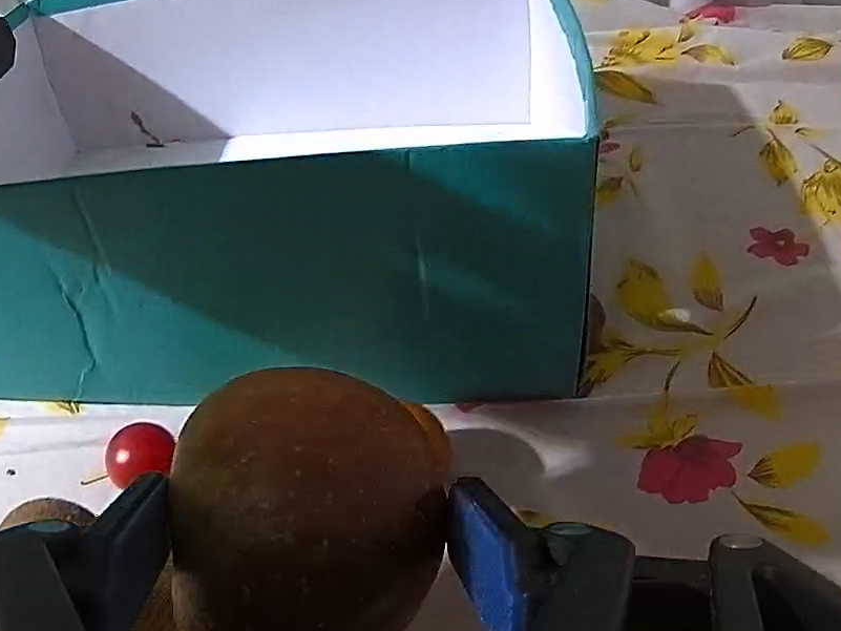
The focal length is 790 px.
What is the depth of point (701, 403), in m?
0.262
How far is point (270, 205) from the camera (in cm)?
23.2
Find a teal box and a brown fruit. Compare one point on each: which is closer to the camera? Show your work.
Teal box: at (339, 159), depth ≈ 21.8 cm
Brown fruit: at (305, 486), depth ≈ 11.6 cm
Compare the depths: 11.6 < 21.8
Answer: brown fruit
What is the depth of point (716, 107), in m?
0.408
